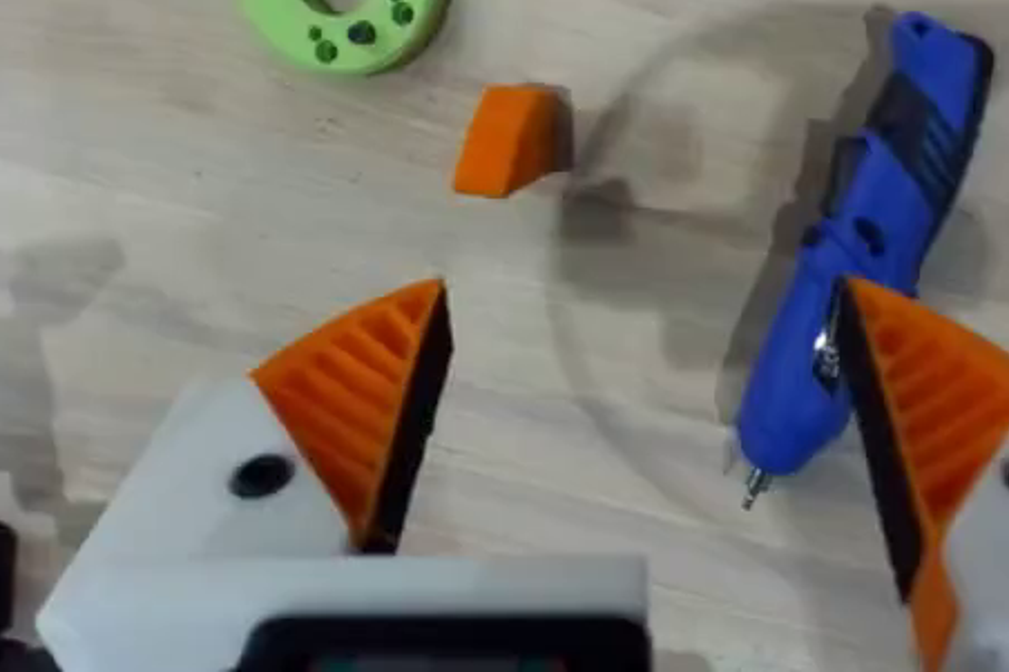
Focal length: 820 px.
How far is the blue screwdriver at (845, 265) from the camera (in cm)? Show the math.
Real size ≈ 5.0 cm
Edges: (801, 248), (913, 292)
Size in pixels = sqrt((913 - 801)^2 + (292 - 248)^2) = 120 px
Distance from the camera = focal length * real size / size in pixels = 820 * 5.0 / 120 = 34.2 cm
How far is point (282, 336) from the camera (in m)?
0.405
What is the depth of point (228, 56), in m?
0.379
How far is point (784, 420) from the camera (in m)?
0.349
